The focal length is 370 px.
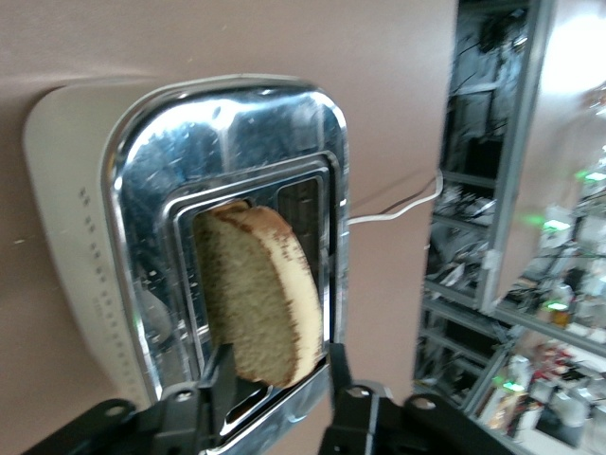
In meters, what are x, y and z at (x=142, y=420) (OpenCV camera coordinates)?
(-0.049, 0.058, 0.110)

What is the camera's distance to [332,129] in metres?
0.216

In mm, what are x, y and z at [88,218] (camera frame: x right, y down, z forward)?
(-96, -5, 161)

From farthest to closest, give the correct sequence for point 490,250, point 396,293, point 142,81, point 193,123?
point 490,250, point 396,293, point 142,81, point 193,123

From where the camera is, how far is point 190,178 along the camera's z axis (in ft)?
0.513

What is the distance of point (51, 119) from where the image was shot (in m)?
0.209

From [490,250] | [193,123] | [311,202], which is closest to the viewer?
[193,123]

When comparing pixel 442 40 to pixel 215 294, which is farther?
pixel 442 40

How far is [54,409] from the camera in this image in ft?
1.051

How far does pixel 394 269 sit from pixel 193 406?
0.645 m

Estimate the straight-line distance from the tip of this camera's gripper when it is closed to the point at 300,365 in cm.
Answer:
1.5

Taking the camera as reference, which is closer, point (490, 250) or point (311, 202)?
point (311, 202)

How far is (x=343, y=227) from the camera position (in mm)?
248

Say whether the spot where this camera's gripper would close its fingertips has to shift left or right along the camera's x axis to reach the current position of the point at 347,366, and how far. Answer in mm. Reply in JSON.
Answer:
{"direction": "right", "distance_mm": 26}

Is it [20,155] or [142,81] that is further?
[142,81]

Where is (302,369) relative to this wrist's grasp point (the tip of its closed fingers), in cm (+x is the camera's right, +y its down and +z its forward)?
(0.9, 0.8, 1.4)

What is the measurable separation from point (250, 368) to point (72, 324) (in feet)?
0.682

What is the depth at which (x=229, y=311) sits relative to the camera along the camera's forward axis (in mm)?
186

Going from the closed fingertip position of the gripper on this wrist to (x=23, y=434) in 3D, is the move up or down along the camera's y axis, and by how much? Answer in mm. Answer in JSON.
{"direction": "down", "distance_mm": 114}

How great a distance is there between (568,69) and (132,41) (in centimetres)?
154.7

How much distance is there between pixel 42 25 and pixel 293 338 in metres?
0.268

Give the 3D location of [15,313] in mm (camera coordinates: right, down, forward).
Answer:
(-224, 65, 280)

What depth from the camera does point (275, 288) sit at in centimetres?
16.4

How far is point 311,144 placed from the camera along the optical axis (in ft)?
0.674

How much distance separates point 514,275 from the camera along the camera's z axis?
156.3 cm

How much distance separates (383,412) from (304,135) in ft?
0.462

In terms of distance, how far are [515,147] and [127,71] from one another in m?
1.226
